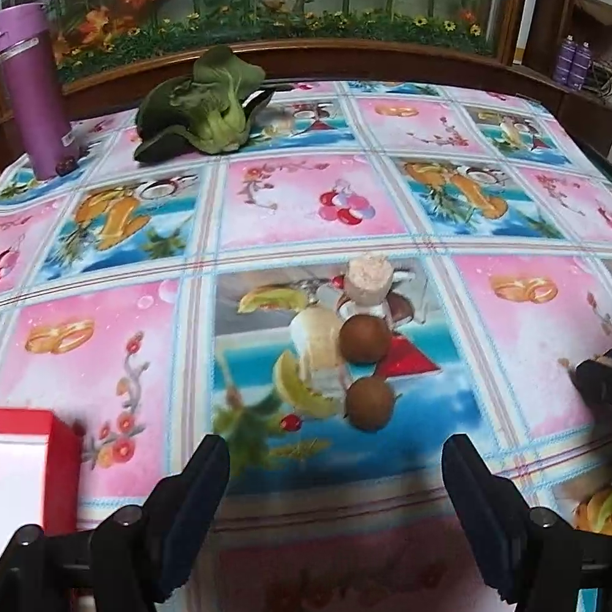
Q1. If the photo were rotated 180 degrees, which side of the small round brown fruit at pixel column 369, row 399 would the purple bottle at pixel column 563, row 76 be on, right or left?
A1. left

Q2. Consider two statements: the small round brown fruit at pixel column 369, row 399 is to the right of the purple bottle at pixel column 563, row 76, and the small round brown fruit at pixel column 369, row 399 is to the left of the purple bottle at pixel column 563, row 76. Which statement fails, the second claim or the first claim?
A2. the first claim

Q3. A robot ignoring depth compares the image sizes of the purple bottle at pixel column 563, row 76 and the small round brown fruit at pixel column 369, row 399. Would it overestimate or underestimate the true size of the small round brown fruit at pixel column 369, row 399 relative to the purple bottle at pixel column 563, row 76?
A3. overestimate

